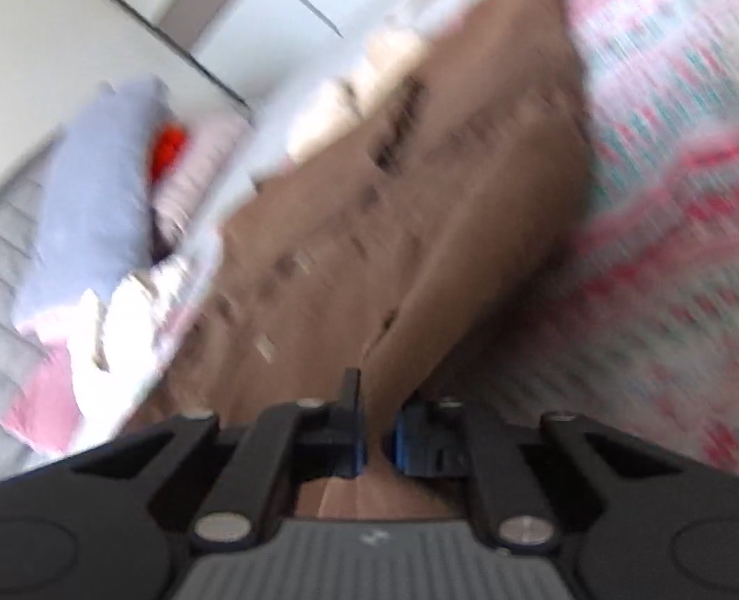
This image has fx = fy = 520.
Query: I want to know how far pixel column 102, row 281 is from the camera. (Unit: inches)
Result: Its depth is about 48.1in.
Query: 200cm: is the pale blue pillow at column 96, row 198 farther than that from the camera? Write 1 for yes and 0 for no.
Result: 0
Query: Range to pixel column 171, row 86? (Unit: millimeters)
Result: 2456mm, roughly.
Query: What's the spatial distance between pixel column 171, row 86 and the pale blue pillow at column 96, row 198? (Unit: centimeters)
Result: 147.6cm or so.
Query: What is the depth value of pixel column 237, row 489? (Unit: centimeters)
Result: About 6.9cm.
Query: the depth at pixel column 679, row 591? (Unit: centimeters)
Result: I'd estimate 4.3cm.
